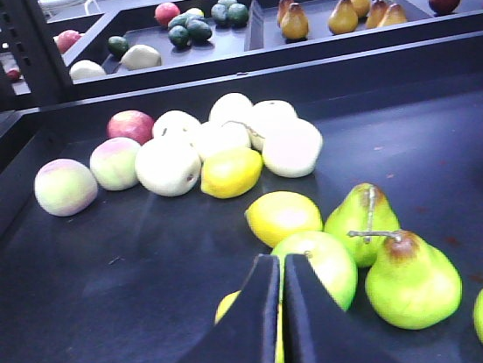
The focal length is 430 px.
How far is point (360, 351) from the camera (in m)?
0.073
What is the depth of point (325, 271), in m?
0.365
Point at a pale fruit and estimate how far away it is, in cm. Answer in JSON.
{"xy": [65, 187], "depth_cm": 58.2}
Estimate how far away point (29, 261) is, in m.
0.537
